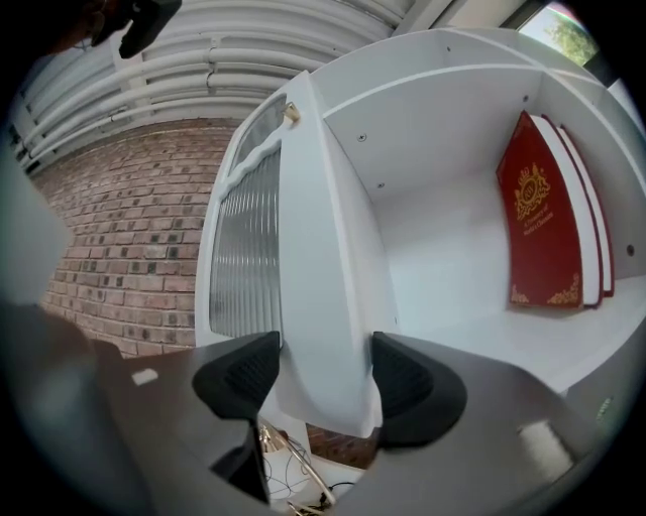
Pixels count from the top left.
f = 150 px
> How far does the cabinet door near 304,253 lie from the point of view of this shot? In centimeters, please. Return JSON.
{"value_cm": 10.9}
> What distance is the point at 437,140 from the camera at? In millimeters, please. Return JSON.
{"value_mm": 183}
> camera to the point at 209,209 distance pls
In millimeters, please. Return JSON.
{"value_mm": 278}
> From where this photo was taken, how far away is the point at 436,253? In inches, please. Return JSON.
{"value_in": 10.6}
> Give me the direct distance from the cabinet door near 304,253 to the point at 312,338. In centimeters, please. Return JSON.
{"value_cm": 5.8}
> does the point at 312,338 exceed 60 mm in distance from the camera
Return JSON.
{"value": true}
